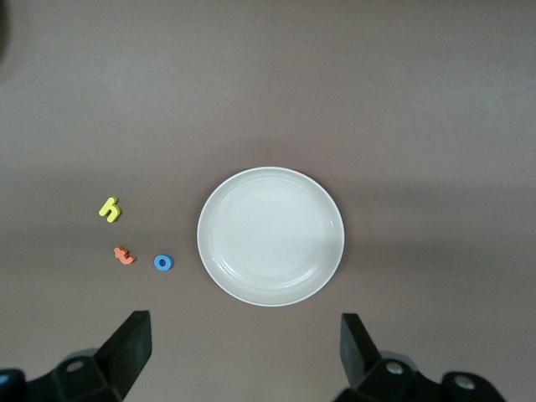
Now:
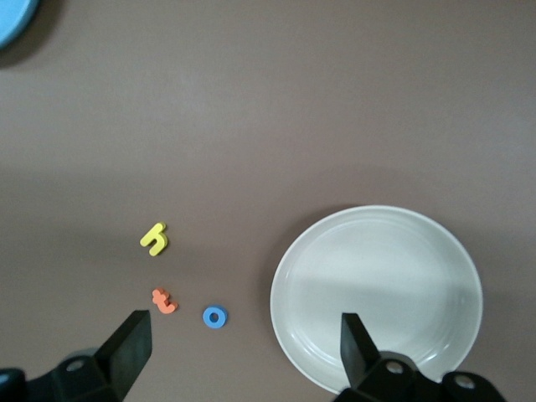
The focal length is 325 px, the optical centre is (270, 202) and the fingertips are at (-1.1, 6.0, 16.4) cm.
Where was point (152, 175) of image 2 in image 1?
[100, 162]
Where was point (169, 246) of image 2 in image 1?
[121, 213]
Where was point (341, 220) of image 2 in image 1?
[240, 180]
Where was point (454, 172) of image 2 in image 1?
[321, 138]
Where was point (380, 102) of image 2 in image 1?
[262, 90]
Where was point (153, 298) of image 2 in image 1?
[115, 254]
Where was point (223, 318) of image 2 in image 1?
[169, 262]
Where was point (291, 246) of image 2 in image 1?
[205, 203]
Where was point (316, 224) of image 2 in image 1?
[222, 184]
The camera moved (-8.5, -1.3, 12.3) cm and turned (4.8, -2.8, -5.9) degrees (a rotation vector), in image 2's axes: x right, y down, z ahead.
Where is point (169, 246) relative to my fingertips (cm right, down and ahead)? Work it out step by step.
Match in image 1: (121, 213)
Lens distortion: small
Without the rotation = (121, 213) rotated by (-4.8, 2.8, 5.9) degrees = (137, 225)
Disparity in x = 137 - 169 = -32 px
Pixels from centre = 137 - 270 = -133 px
Depth = (focal length * move right - pixels from centre * move ahead) / disparity = (325 * (-8.5) - (-133) * 12.3) / (-32) = (-2762.5 - (-1635.9)) / (-32) = -1126.6 / (-32) = 35.2 cm
Right of the camera = (x - centre x) * depth / focal length = (169 - 270) * 35.2 / 325 = -10.9 cm
Down from the camera = (y - centre y) * depth / focal length = (246 - 202) * 35.2 / 325 = 4.8 cm
From the fingertips = (right, down, depth) - fingertips = (-10.9, 4.8, 35.2) - (-1.1, 6.0, 16.4) = (-9.8, -1.2, 18.8) cm
Would the fingertips close on that exact spot? no
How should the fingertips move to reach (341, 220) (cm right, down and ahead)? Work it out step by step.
Match in image 1: (240, 180)
Lens distortion: small
Without the rotation = (240, 180) rotated by (-4.8, 2.8, 5.9) degrees = (257, 205)
Disparity in x = 257 - 341 = -84 px
Pixels from centre = 257 - 270 = -13 px
Depth = (focal length * move right - pixels from centre * move ahead) / disparity = (325 * (-8.5) - (-13) * 12.3) / (-84) = (-2762.5 - (-159.9)) / (-84) = -2602.6 / (-84) = 31.0 cm
Right of the camera = (x - centre x) * depth / focal length = (341 - 270) * 31.0 / 325 = 6.8 cm
Down from the camera = (y - centre y) * depth / focal length = (220 - 202) * 31.0 / 325 = 1.7 cm
From the fingertips = (right, down, depth) - fingertips = (6.8, 1.7, 31.0) - (-1.1, 6.0, 16.4) = (7.9, -4.3, 14.6) cm
Would the fingertips close on that exact spot? no
